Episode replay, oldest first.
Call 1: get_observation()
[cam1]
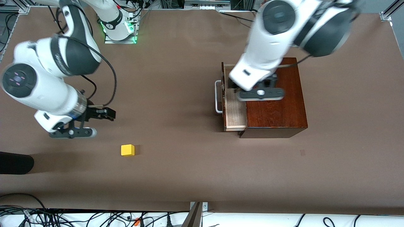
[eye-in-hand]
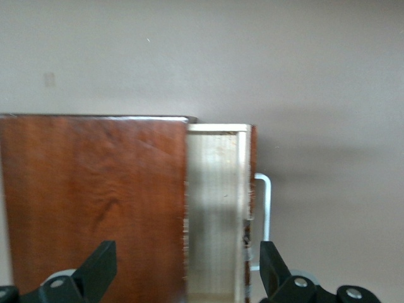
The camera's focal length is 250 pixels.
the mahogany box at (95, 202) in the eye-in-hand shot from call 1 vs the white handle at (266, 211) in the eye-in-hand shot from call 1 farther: the white handle
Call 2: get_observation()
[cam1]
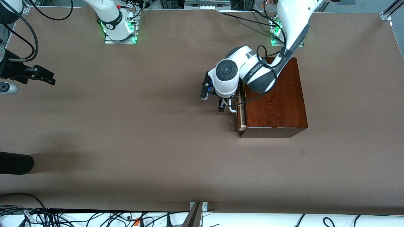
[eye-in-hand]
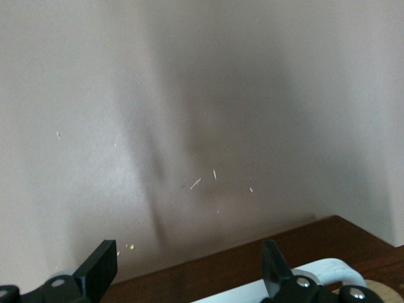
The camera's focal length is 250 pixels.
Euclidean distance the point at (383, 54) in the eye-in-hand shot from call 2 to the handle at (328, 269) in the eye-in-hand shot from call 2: 26 centimetres
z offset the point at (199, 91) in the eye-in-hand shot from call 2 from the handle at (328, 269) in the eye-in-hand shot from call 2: 10 centimetres
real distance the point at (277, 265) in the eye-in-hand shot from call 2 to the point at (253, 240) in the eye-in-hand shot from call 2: 18 centimetres
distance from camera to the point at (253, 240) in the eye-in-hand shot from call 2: 29 centimetres
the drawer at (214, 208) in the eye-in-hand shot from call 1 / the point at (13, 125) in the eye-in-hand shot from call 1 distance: 31 centimetres
